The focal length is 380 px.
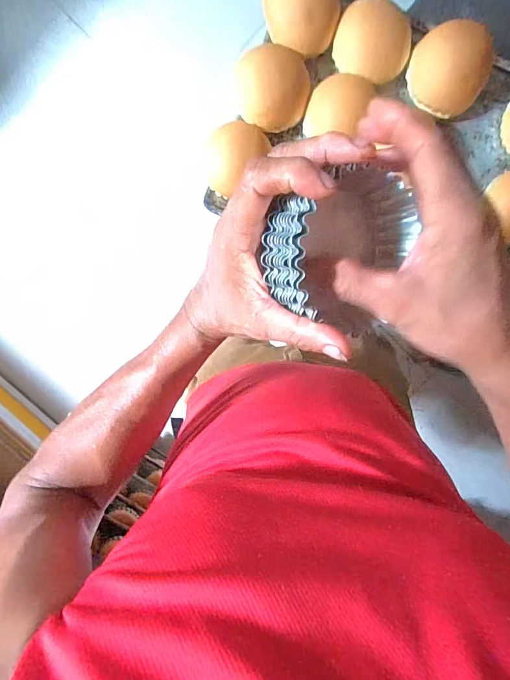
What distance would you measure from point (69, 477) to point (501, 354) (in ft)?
1.029

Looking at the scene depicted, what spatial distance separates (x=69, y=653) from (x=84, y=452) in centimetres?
16.0

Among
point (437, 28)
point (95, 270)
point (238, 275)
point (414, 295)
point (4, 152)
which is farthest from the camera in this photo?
point (95, 270)

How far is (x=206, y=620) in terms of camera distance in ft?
0.538

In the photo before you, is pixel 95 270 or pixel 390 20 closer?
pixel 390 20

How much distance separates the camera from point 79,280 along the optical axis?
64.32 inches

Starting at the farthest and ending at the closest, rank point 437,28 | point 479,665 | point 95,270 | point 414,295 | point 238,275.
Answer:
point 95,270 → point 437,28 → point 238,275 → point 414,295 → point 479,665

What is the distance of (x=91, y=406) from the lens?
314mm

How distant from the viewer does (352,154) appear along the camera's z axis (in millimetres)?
203

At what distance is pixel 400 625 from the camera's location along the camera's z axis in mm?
167

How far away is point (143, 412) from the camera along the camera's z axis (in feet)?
1.004

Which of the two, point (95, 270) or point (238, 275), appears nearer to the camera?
point (238, 275)

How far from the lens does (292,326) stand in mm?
226

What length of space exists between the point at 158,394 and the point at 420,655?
221 millimetres

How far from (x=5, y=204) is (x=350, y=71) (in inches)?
55.08

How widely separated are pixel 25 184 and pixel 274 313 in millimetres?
1521

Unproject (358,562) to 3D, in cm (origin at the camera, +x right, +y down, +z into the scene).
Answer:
(5.3, 11.5, 19.4)

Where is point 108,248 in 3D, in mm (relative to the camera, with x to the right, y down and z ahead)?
(-628, -391, 1613)

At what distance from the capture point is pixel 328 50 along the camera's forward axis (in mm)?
482

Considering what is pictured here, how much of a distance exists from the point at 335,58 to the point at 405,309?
1.428 feet

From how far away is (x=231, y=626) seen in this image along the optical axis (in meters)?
0.161

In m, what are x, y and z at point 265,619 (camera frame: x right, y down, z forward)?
(0.004, 0.122, 0.164)
